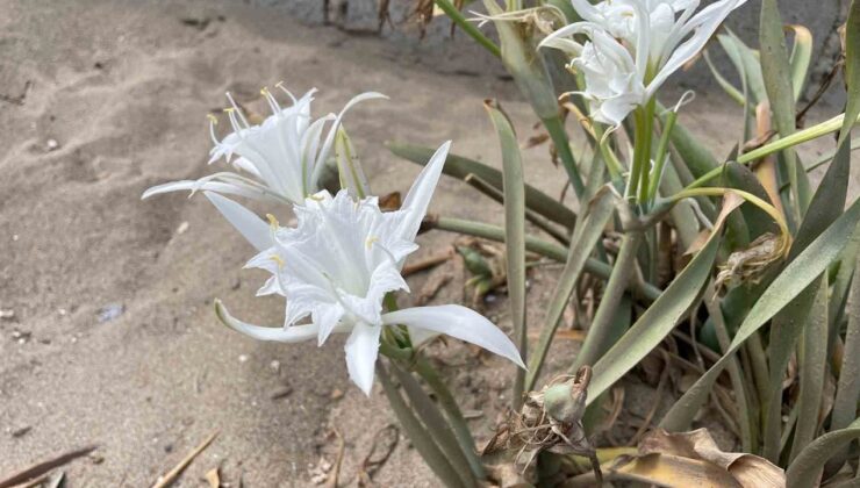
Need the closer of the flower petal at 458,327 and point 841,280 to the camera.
flower petal at 458,327
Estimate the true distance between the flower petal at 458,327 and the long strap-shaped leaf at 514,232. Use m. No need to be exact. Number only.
0.14
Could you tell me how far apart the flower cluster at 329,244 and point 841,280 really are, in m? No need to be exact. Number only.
0.31
